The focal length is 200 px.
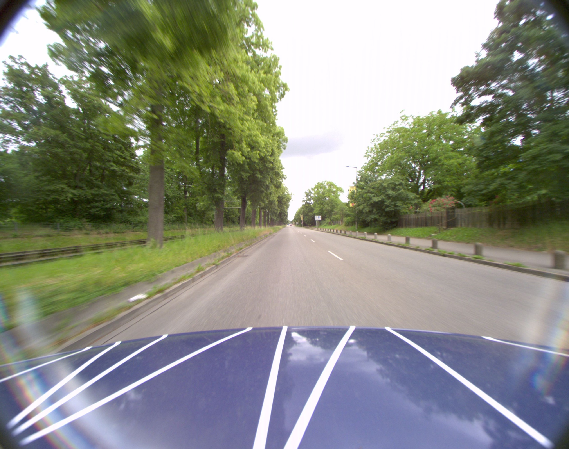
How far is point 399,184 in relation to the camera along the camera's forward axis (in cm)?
2201

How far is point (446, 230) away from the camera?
16542 millimetres

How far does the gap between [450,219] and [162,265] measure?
20.2 m

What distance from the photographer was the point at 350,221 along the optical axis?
136 feet

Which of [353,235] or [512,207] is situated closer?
[512,207]

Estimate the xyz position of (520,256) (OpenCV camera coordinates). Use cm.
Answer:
(1005, 129, 856)

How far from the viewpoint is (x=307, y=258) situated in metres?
9.70

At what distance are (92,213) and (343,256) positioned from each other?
23.2 metres

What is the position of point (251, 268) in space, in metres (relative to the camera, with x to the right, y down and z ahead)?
(-1.32, 1.65, 7.82)

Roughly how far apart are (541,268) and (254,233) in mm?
17961

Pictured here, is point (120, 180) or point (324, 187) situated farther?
point (324, 187)

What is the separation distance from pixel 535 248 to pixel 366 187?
20.5 metres

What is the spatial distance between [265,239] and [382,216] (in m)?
14.2

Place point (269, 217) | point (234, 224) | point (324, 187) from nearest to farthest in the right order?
point (269, 217)
point (234, 224)
point (324, 187)

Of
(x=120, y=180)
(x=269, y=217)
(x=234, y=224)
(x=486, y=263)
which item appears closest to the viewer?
(x=486, y=263)

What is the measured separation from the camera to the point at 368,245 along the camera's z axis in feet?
49.6

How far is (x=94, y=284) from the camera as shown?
12.0ft

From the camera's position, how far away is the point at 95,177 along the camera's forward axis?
19689 mm

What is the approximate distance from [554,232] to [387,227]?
15.2m

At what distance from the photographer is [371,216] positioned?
2396cm

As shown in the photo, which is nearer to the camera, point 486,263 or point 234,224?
point 486,263

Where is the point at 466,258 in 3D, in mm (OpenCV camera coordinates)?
(7549, 1343, 8350)

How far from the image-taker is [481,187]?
1140 cm
